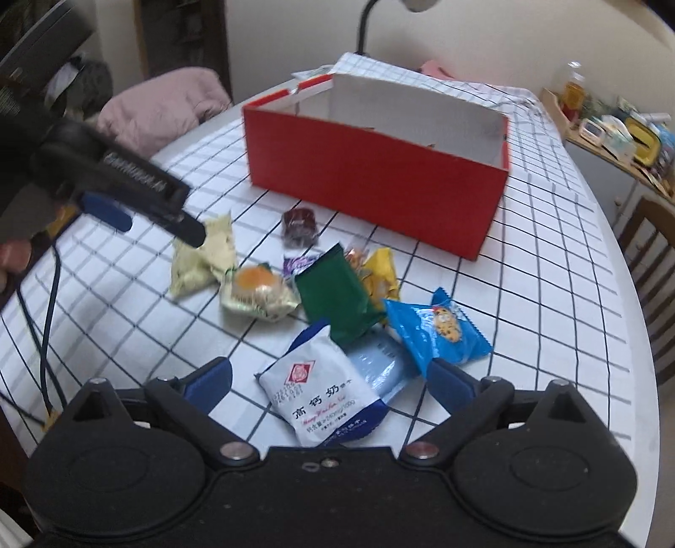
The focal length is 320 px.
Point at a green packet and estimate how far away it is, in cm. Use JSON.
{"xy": [331, 290], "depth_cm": 24.1}
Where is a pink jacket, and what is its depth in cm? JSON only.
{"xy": [160, 109], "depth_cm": 83.3}
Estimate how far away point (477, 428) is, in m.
0.065
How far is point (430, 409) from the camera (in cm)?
20.4
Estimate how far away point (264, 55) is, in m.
1.020
